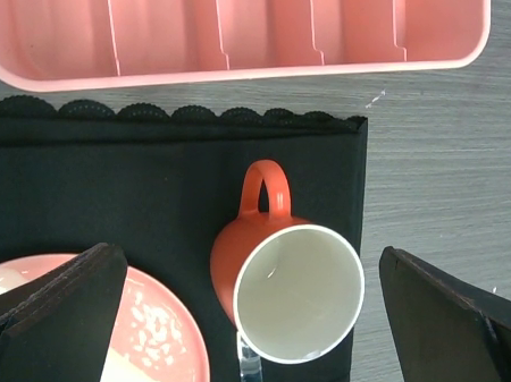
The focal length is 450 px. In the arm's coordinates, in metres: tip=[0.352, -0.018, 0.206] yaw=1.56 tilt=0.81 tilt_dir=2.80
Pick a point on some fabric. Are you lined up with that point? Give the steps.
Fabric: pixel (64, 183)
Going straight down, the gripper lands at: (171, 195)
Error right in the image ≈ -0.071 m
Error up in the image ≈ 0.010 m
Image right, in the arm's axes = (cos(yaw), sin(yaw)) = (cos(1.56), sin(1.56)) = (0.011, 1.000)
Image up, in the arm's axes = (-sin(yaw), cos(yaw)) = (-1.000, 0.011)
Move = error right × image right + error up × image up = -0.071 × (0.011, 1.000) + 0.010 × (-1.000, 0.011) = (-0.011, -0.071) m
New position = tip + move = (0.352, -0.018) + (-0.011, -0.071) = (0.341, -0.089) m
Length of the move = √((-0.011)² + (-0.071)²) = 0.072 m
Lined up (within 0.02 m)? 0.072 ≥ 0.02, so no
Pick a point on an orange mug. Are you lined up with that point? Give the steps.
Orange mug: pixel (286, 273)
Going straight down, the gripper lands at: (171, 195)
Error right in the image ≈ 0.081 m
Error up in the image ≈ -0.059 m
Image right, in the arm's axes = (cos(yaw), sin(yaw)) = (cos(1.56), sin(1.56)) = (0.011, 1.000)
Image up, in the arm's axes = (-sin(yaw), cos(yaw)) = (-1.000, 0.011)
Move = error right × image right + error up × image up = 0.081 × (0.011, 1.000) + (-0.059) × (-1.000, 0.011) = (0.060, 0.080) m
New position = tip + move = (0.352, -0.018) + (0.060, 0.080) = (0.412, 0.062) m
Length of the move = √(0.060² + 0.080²) = 0.100 m
Lined up (within 0.02 m)? 0.100 ≥ 0.02, so no
